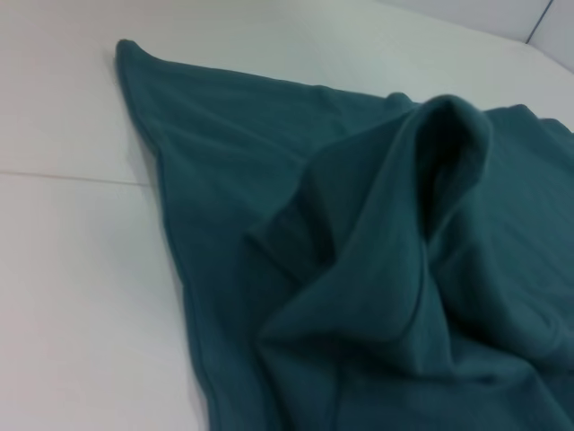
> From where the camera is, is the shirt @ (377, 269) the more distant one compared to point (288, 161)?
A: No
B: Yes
A
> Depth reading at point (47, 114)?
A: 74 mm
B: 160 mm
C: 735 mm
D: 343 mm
D
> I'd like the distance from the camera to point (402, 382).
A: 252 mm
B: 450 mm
A
